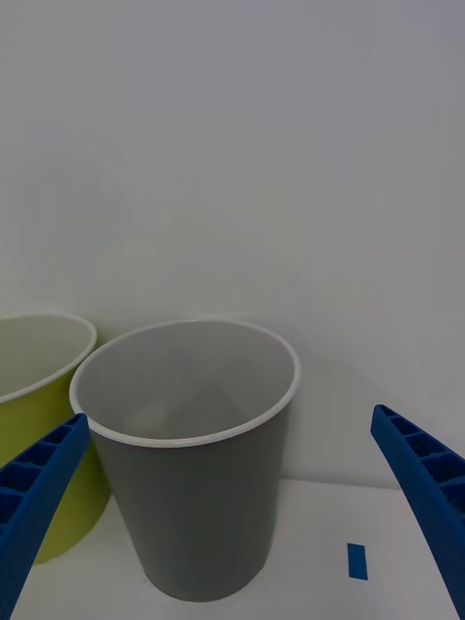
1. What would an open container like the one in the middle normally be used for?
It is normally used to hold things, such as a plant or small items.
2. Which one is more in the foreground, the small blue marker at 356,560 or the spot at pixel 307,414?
small blue marker at 356,560
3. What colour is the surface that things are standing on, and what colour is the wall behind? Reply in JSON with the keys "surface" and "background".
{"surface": "white", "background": "white"}
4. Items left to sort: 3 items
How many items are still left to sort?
3 items
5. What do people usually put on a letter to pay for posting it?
A postage stamp
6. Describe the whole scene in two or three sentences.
Two open, round containers, one grey and one yellow-green, stand side by side on a white surface in front of a plain pale wall. A small blue rectangle lies to the right of them. Blue gripper fingers come in from the left and right edges.
